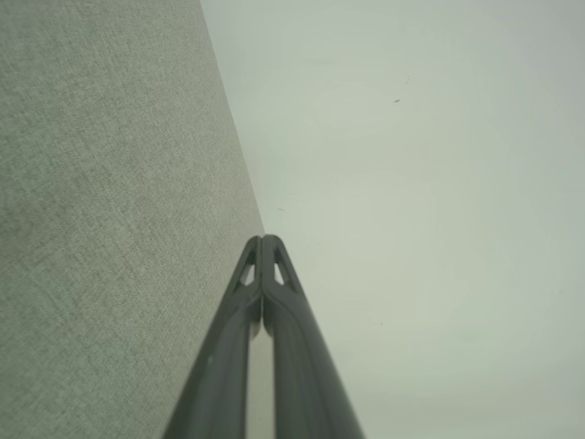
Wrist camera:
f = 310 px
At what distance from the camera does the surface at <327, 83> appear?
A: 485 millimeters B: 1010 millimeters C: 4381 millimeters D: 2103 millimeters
A
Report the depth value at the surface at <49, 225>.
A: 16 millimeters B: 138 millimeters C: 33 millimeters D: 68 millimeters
B
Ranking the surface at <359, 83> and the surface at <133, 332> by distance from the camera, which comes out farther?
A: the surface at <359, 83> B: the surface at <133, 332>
A
